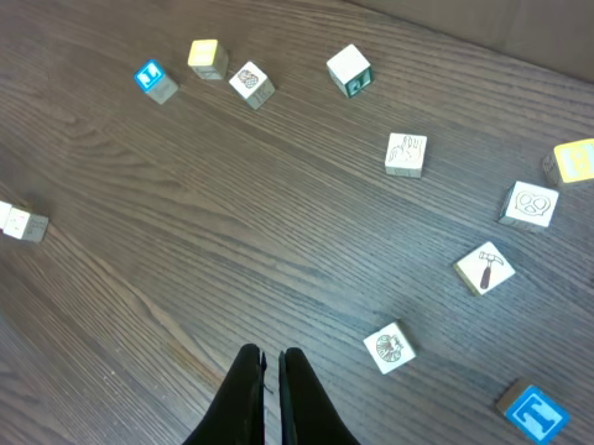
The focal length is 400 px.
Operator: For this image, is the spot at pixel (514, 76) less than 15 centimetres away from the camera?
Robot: No.
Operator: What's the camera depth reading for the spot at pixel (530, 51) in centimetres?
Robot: ~34.9 centimetres.
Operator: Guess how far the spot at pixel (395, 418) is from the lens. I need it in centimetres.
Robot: ~32.9 centimetres.
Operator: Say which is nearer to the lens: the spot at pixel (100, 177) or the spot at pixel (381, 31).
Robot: The spot at pixel (381, 31).
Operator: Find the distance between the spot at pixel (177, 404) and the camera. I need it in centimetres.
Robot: ~38.1 centimetres.
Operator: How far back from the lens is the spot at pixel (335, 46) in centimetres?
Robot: ~41.0 centimetres.
